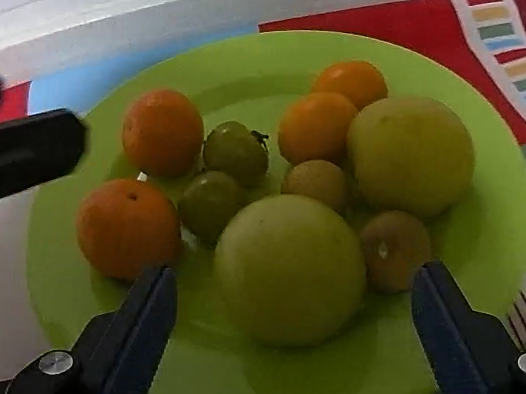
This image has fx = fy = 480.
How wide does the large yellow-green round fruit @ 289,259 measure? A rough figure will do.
Around 2 inches across.
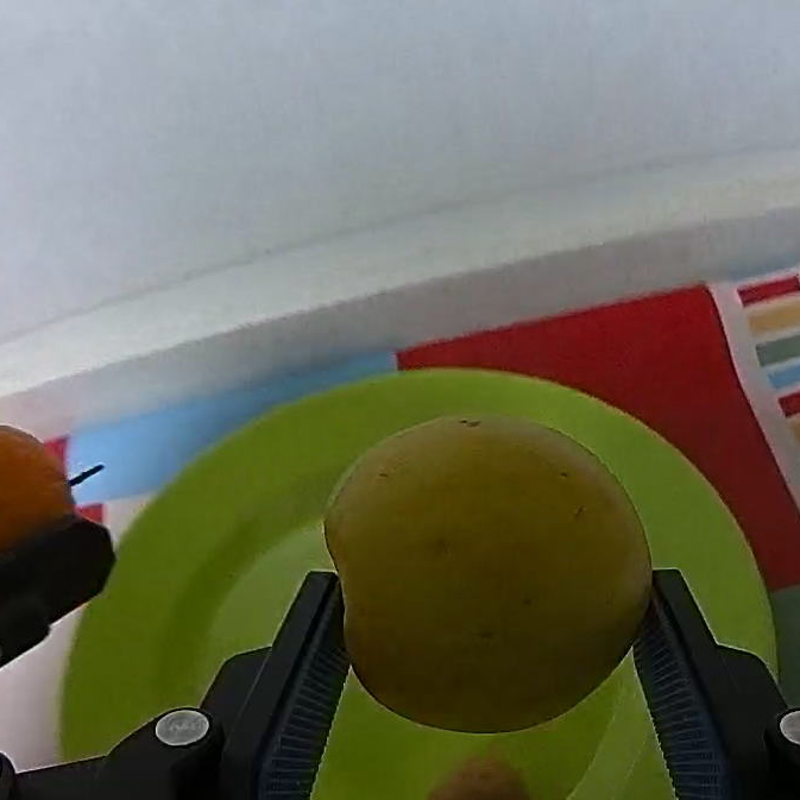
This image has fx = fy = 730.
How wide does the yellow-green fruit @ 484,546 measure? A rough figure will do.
Around 2 inches across.
